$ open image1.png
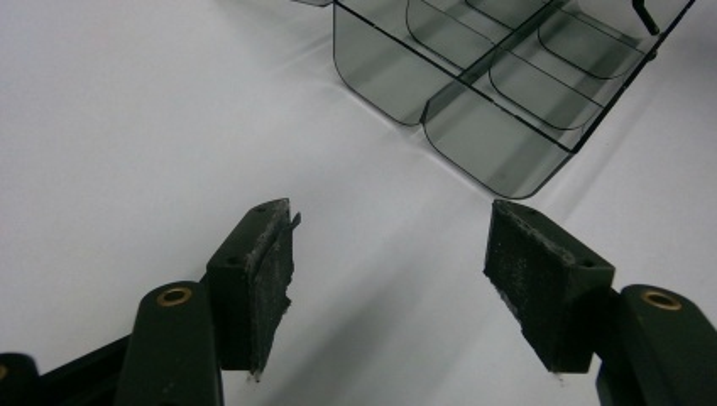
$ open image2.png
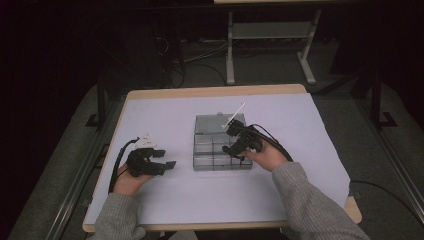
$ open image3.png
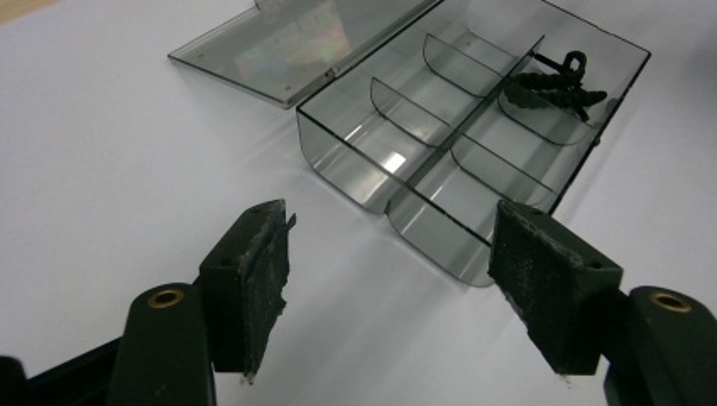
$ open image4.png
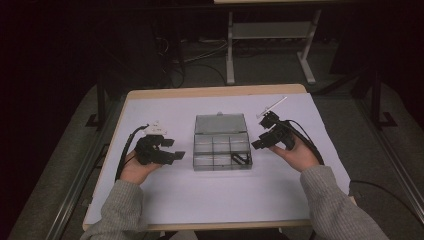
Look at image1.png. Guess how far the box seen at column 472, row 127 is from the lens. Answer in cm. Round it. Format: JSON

{"value_cm": 16}

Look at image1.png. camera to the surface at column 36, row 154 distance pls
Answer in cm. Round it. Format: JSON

{"value_cm": 16}

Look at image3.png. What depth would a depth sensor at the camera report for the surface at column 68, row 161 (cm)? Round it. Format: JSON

{"value_cm": 20}

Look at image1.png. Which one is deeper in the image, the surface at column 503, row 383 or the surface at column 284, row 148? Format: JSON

{"value": "surface at column 284, row 148"}

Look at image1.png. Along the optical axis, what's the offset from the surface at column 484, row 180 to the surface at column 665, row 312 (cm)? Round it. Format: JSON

{"value_cm": -11}

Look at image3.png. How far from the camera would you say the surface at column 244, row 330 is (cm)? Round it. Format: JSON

{"value_cm": 7}

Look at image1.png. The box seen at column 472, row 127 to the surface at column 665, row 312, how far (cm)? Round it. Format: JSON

{"value_cm": 11}

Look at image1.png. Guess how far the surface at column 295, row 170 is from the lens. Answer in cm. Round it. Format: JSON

{"value_cm": 17}

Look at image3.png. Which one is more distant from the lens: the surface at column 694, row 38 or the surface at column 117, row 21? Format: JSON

{"value": "surface at column 694, row 38"}

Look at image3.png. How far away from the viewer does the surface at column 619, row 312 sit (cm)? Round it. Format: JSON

{"value_cm": 7}

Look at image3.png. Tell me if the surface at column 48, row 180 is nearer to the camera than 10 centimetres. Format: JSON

{"value": false}

